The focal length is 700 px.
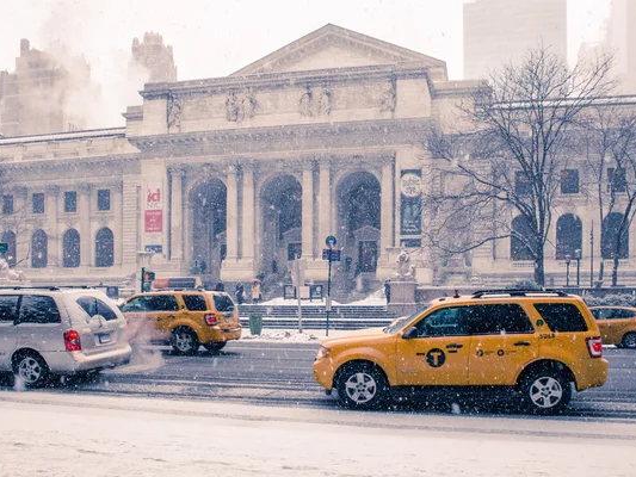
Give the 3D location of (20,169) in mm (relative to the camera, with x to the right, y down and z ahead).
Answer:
(-28372, -6553, 66895)

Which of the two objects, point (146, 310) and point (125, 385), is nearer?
point (125, 385)

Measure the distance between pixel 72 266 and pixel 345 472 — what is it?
6541cm

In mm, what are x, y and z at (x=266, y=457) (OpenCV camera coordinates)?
(-509, 2170, 6958)

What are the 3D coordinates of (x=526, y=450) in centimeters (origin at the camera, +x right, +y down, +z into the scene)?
(221, 224, 744)

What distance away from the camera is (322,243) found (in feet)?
175

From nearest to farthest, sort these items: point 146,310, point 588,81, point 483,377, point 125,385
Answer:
1. point 483,377
2. point 125,385
3. point 146,310
4. point 588,81

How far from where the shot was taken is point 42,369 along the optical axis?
486 inches

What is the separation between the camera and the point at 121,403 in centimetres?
1071

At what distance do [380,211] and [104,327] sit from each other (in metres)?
46.6

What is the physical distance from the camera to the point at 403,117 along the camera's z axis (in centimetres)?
5073

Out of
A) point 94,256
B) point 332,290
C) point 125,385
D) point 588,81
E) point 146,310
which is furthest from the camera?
point 94,256

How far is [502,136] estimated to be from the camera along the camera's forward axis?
32.6 m

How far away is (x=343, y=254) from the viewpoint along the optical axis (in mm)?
56075

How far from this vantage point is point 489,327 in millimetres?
10359

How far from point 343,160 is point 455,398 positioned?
43.7 meters

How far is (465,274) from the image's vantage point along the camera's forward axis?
52.2m

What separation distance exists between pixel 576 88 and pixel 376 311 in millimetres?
14950

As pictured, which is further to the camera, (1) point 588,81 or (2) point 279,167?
(2) point 279,167

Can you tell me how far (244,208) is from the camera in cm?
5550

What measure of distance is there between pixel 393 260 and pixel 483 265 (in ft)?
25.2

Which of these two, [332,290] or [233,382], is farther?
[332,290]

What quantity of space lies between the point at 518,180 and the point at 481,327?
94.3ft
